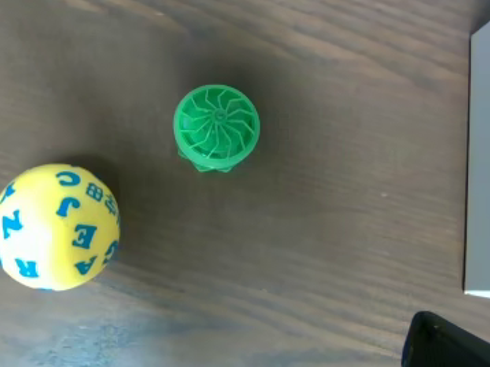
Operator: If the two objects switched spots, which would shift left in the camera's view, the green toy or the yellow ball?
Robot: the green toy
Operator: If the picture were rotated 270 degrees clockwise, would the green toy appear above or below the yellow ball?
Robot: above
